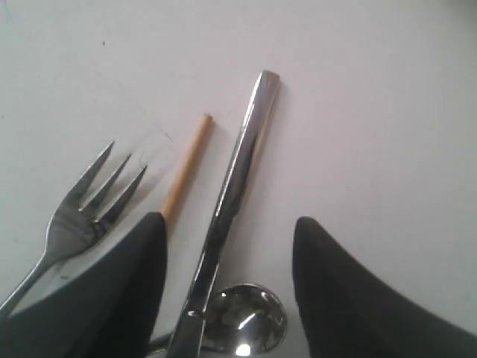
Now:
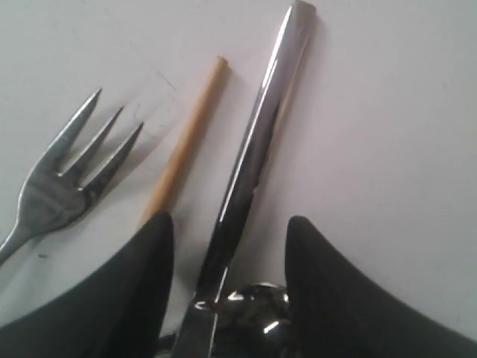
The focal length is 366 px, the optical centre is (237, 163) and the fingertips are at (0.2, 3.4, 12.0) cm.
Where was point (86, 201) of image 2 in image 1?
[102, 230]
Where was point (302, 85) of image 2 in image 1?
[272, 134]
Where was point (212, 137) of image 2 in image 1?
[202, 176]
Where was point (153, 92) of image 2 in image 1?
[154, 141]
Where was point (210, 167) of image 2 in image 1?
[200, 200]
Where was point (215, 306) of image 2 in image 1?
[203, 314]
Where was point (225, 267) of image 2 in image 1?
[211, 281]
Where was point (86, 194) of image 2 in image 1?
[101, 224]
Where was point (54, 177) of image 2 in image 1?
[75, 211]
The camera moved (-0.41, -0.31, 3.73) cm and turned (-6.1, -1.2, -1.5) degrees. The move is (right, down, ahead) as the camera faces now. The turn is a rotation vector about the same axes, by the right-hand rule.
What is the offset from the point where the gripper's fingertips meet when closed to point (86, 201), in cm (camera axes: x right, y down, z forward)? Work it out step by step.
In image 1: (102, 230)
Lens distortion: small
Corrected for the turn = (102, 230) rotated by (6.1, 1.2, 1.5) degrees = (111, 187)
Parallax in x = 111 − 86 = 25 px
Pixels from centre = 111 − 237 = -126 px
Depth = (focal length × move right − pixels from centre × move ahead) ÷ parallax = (366 × (-0.41) − (-126) × 3.73) ÷ 25 = (-150.06 − (-469.98)) ÷ 25 = 319.92 ÷ 25 = 12.8 cm
Right of the camera = (x − centre x) × depth ÷ focal length = (86 − 237) × 12.8 ÷ 366 = -5.3 cm
Down from the camera = (y − centre y) × depth ÷ focal length = (201 − 163) × 12.8 ÷ 366 = 1.3 cm
From the fingertips = (right, down, depth) − fingertips = (-5.3, 1.3, 12.8) − (0.2, 3.4, 12.0) = (-5.5, -2.1, 0.8) cm
Would the fingertips close on that exact spot? no
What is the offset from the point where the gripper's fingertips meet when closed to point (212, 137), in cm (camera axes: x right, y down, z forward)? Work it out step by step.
In image 1: (202, 176)
Lens distortion: small
Corrected for the turn = (202, 176) rotated by (6.1, 1.2, 1.5) degrees = (210, 136)
Parallax in x = 210 − 212 = -2 px, too small to triangulate
Estimated depth ≈ 14.1 cm
Right of the camera = (x − centre x) × depth ÷ focal length = (212 − 237) × 14.1 ÷ 366 = -1.0 cm
Down from the camera = (y − centre y) × depth ÷ focal length = (137 − 163) × 14.1 ÷ 366 = -1.0 cm
From the fingertips = (right, down, depth) − fingertips = (-1.0, -1.0, 14.1) − (0.2, 3.4, 12.0) = (-1.2, -4.4, 2.1) cm
Would the fingertips close on that exact spot? no
